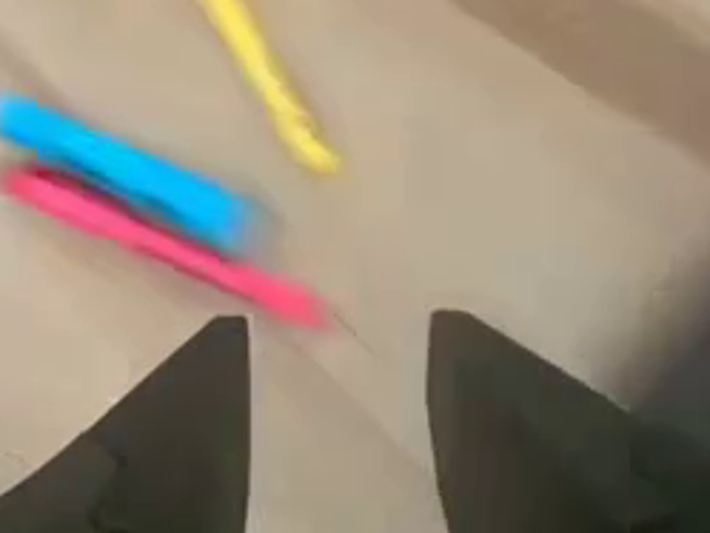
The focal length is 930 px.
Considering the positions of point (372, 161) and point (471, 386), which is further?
point (372, 161)

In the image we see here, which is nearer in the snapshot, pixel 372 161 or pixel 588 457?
pixel 588 457

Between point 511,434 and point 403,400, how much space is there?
191 mm

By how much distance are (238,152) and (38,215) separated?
85 mm

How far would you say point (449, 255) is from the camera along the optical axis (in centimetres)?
27.6

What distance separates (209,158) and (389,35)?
2.89 inches

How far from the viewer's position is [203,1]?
0.326 m

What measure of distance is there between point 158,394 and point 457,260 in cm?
20.0

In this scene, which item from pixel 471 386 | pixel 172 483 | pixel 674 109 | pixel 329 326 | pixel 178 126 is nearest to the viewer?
pixel 172 483

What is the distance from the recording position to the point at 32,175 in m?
0.326

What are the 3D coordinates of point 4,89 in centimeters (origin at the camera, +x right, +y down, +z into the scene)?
(-14.1, -7.1, 35.4)

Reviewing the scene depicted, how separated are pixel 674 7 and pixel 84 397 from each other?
8.76 inches

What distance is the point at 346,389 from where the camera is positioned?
0.280 meters

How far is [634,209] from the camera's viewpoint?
10.21 inches

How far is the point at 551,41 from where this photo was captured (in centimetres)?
27.7

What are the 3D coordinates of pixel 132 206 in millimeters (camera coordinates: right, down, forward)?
(-77, -21, 310)

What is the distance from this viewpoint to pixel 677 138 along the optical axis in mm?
259

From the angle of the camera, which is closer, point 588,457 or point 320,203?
point 588,457

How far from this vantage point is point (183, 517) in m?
0.061

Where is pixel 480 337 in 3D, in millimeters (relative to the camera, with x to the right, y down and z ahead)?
(13, 7, 100)

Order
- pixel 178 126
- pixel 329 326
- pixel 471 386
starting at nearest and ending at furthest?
pixel 471 386
pixel 329 326
pixel 178 126

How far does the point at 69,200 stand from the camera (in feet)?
1.038

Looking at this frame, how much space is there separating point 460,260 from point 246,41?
105 millimetres
